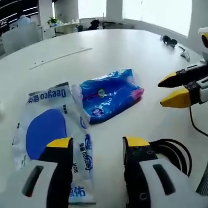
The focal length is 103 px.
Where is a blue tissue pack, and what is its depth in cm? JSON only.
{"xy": [109, 94], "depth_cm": 20.3}
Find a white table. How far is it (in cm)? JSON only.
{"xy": [123, 57], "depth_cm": 37.0}
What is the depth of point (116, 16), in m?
2.193
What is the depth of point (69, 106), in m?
0.188
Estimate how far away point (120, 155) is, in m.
0.128
